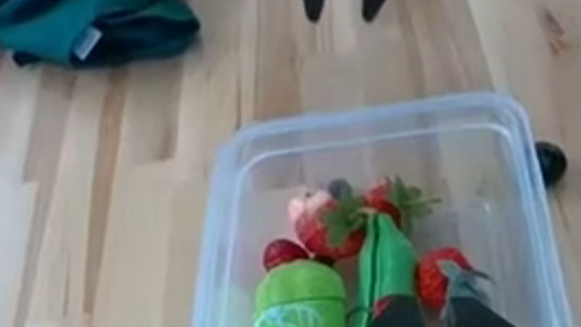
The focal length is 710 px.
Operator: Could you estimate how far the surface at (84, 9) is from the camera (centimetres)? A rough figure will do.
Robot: 57
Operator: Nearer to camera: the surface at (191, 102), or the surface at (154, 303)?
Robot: surface at (154, 303)
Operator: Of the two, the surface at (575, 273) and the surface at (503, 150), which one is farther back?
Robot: surface at (503, 150)
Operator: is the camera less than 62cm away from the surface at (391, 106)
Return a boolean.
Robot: true
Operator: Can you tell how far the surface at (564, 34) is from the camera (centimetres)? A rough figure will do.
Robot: 48
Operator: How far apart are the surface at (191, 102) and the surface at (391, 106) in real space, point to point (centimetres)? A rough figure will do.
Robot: 15
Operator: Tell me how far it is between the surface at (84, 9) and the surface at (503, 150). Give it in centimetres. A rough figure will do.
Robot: 34
